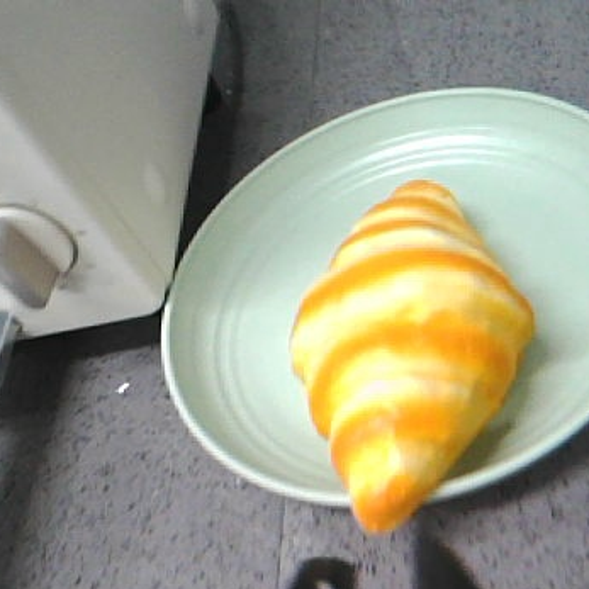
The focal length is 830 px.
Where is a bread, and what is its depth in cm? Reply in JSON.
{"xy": [411, 331], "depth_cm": 25.3}
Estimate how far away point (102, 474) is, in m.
0.34
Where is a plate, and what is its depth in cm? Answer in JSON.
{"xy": [566, 202], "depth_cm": 33.2}
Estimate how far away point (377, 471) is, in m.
0.24
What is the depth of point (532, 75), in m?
0.39
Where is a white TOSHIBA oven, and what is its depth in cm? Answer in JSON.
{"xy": [12, 145], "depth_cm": 26.8}
